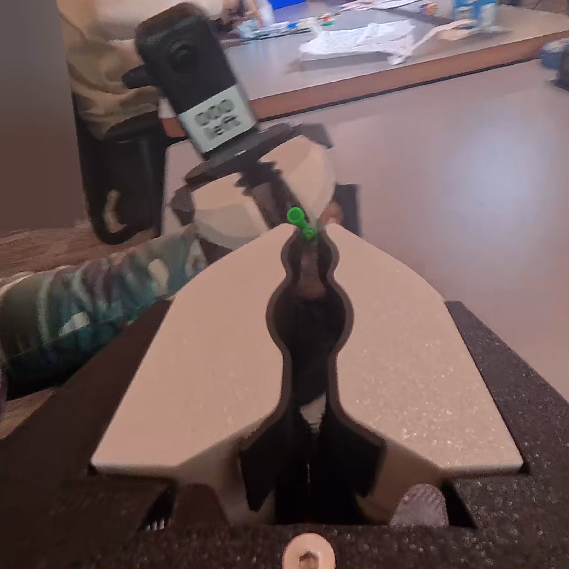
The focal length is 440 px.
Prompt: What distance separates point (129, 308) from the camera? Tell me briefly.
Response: About 13.7 in from the camera.

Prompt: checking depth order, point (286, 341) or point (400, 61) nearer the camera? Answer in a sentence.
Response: Point (286, 341) sits closer.

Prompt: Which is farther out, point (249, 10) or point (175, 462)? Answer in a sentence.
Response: Point (249, 10) is further away.

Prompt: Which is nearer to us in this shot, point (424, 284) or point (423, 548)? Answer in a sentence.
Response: It looks like point (423, 548) is nearer.

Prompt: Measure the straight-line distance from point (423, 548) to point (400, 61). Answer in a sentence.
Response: I'd say 30.6 in.

